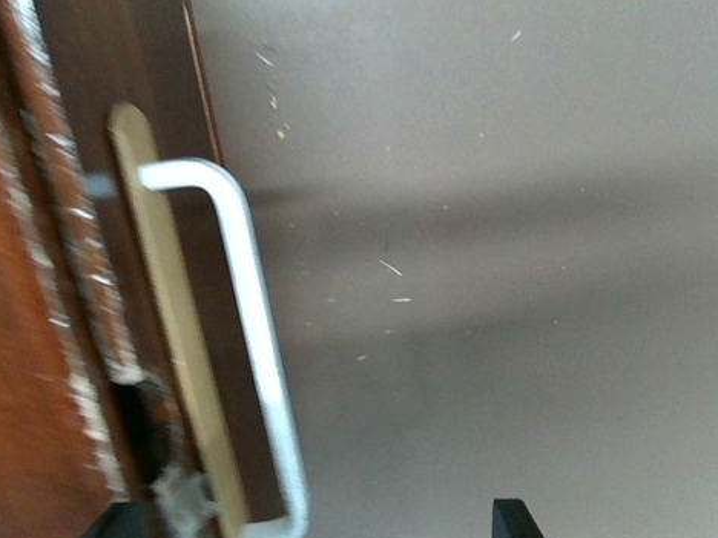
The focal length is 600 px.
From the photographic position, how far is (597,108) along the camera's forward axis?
344 mm

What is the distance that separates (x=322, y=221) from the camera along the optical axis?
0.367m

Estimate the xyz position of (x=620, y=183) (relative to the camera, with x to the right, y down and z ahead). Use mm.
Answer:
(156, -51, 356)

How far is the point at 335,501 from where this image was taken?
1.397 feet

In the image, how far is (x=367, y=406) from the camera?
40.3 centimetres

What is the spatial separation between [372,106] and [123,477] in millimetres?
243

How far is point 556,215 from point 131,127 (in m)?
0.258

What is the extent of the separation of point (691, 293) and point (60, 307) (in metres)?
0.362

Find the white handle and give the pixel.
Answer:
(253,354)

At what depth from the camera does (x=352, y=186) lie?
1.181ft

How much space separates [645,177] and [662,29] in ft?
0.264

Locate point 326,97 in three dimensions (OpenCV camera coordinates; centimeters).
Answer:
(-1.9, -9.8, 34.6)

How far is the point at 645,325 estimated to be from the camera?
382 millimetres

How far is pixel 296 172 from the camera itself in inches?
14.11

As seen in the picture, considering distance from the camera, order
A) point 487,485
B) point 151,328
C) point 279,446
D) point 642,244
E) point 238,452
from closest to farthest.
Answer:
1. point 151,328
2. point 279,446
3. point 238,452
4. point 642,244
5. point 487,485

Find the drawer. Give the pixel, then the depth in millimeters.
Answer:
[178, 383], 200 millimeters

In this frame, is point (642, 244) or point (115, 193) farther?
point (642, 244)

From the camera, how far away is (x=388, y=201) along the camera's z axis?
362mm

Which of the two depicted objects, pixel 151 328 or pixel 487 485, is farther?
pixel 487 485
